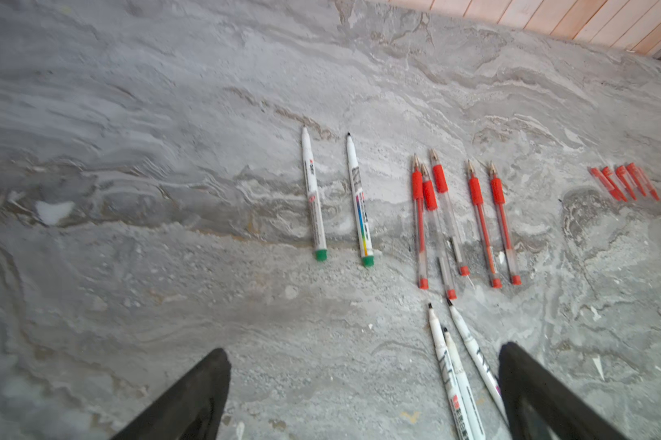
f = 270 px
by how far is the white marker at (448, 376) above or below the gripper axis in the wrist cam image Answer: down by 13.1 centimeters
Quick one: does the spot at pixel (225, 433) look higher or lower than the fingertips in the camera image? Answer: lower
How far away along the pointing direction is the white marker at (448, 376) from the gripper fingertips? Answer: 7.9 centimeters
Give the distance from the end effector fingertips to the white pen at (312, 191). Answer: 17.4 centimeters
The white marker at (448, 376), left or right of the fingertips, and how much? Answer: right by 7.2 centimeters
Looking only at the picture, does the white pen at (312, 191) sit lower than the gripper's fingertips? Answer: no
